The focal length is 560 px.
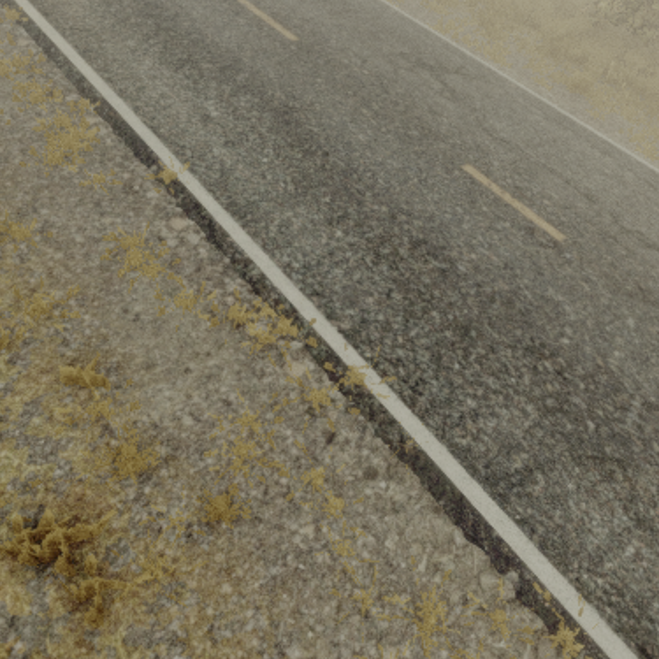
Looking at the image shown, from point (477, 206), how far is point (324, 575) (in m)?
4.95

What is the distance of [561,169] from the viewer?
27.8 feet

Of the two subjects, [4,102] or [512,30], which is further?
[512,30]

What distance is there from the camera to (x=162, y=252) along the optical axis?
606cm

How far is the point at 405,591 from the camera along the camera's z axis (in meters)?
4.51

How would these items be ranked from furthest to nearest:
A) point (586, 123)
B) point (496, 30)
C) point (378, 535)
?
1. point (496, 30)
2. point (586, 123)
3. point (378, 535)

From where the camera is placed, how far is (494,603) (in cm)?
455

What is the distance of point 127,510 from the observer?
4.48 meters

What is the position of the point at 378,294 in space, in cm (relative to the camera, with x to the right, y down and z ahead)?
(54, -41, 609)

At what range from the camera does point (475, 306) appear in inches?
245

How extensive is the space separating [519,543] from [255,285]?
344 cm

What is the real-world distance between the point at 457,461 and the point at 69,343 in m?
3.65

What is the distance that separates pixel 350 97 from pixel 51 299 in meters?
5.54

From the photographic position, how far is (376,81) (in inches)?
358

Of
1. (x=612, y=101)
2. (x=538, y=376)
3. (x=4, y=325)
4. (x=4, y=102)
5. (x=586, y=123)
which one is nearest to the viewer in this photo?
(x=4, y=325)

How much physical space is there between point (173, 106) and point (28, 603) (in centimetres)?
610

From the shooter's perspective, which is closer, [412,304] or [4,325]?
[4,325]

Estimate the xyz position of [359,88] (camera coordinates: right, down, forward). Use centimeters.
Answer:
(49, -397, 880)

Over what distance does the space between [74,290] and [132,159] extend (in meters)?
2.29

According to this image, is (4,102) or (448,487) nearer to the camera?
(448,487)

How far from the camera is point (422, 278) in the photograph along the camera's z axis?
20.8ft

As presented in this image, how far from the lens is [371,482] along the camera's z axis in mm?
4984

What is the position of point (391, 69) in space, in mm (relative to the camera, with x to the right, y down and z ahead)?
(1098, -4665, 9518)
